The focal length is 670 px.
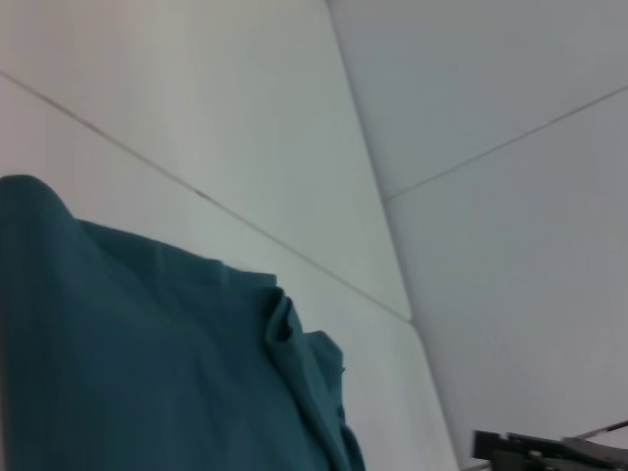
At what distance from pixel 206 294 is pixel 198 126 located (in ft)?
0.52

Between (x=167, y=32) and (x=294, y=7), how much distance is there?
1.430 ft

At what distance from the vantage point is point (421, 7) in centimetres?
101.4

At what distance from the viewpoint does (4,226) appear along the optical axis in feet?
1.02

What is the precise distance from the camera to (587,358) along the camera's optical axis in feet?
2.56

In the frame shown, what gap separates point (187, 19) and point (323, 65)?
394mm

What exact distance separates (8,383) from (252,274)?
0.788 ft

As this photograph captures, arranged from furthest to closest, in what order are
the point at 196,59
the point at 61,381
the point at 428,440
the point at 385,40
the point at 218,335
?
the point at 385,40 → the point at 428,440 → the point at 196,59 → the point at 218,335 → the point at 61,381

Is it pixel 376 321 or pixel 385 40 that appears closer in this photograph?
pixel 376 321

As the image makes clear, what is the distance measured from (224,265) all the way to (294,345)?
75 millimetres

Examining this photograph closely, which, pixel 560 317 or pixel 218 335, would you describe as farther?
pixel 560 317

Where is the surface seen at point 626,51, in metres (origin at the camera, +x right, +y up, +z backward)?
(0.380, 0.225, -0.836)

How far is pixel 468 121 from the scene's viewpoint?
0.93 metres

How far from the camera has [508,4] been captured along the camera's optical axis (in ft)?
3.08

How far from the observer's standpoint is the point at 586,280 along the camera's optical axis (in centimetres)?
80.1

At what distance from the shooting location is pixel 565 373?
787mm

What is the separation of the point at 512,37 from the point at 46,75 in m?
0.71

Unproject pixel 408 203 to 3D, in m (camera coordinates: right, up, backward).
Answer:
(0.134, 0.045, -0.953)

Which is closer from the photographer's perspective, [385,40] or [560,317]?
[560,317]

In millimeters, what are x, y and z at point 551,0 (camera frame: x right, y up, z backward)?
(312, 310, -904)

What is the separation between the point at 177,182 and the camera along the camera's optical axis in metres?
0.47

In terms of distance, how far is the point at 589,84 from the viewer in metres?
0.85

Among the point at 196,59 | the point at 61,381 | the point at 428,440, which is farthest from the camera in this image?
the point at 428,440
